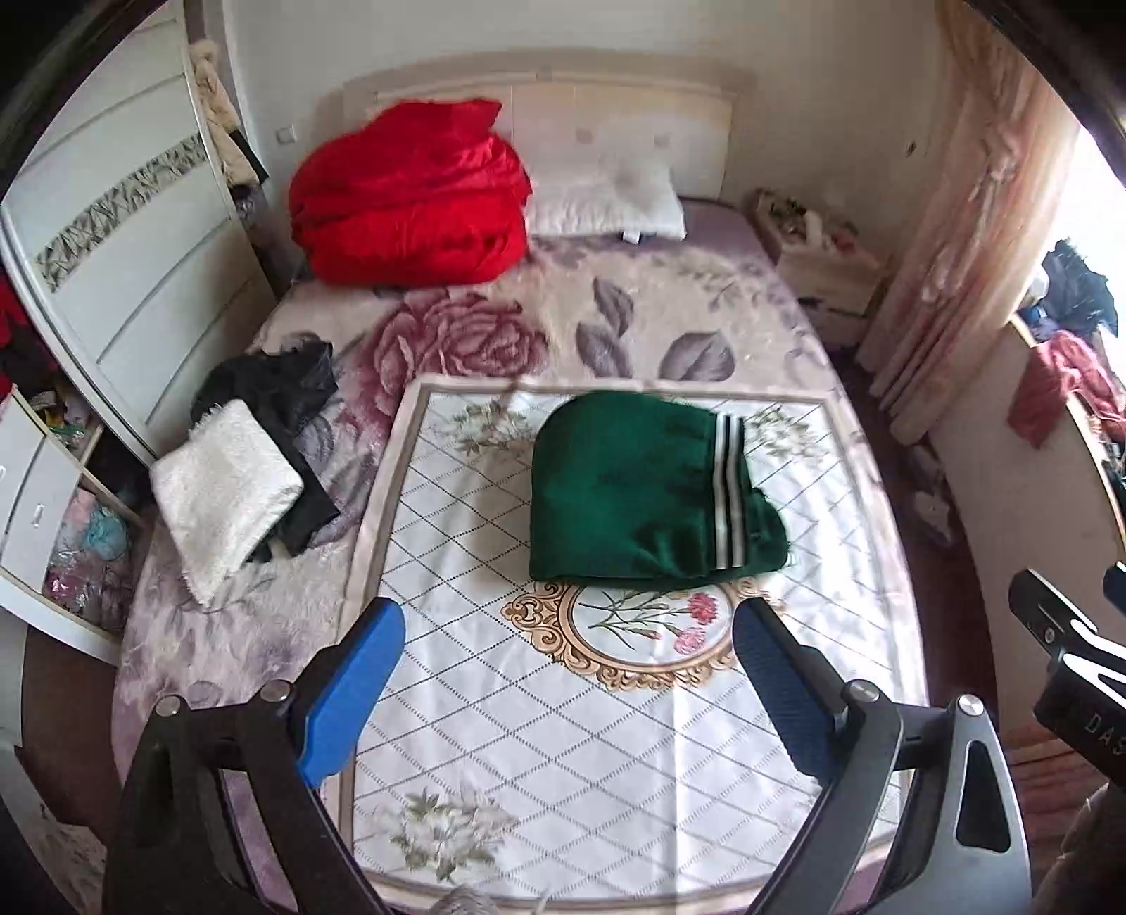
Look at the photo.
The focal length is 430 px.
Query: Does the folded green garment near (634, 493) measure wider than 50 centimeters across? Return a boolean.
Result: False
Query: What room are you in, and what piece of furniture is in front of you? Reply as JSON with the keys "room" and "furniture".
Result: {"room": "bedroom", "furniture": "bed"}
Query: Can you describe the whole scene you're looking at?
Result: I'm looking at a bed with a floral cover, and a white diamond-patterned cloth is spread over its near part with a folded green garment on top. A red bundle of bedding and a white pillow are by the headboard, while a white fluffy textile and a black garment lie on the left. A wardrobe with sliding doors stands to the left, and there are pink curtains by a bright window on the right.
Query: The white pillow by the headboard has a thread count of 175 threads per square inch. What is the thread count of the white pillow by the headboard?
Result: 175 threads per square inch
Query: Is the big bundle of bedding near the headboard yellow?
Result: No, it's red.
